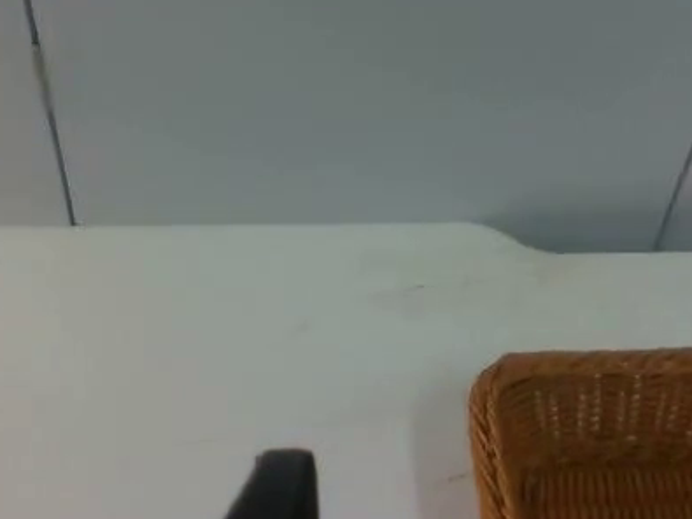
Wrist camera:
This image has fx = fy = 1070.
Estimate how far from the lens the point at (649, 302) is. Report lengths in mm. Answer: 704 millimetres
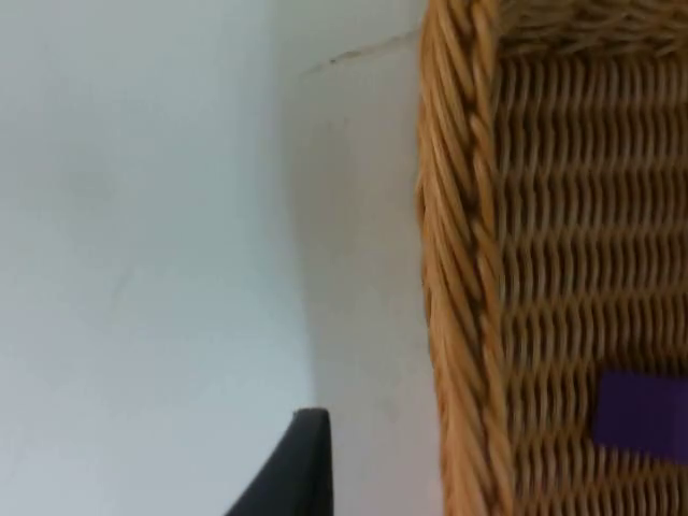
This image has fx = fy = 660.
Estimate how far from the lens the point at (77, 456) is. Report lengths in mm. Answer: 197 millimetres
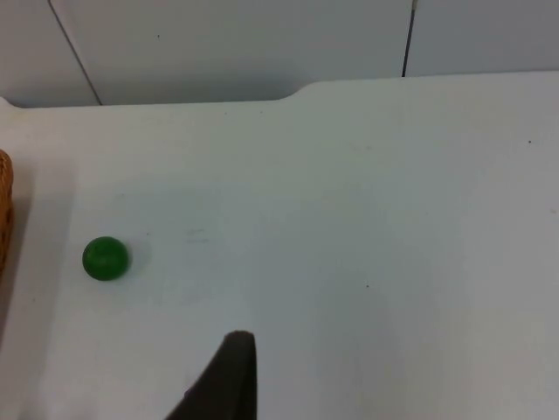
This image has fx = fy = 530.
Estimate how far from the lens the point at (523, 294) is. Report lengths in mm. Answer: 504 millimetres
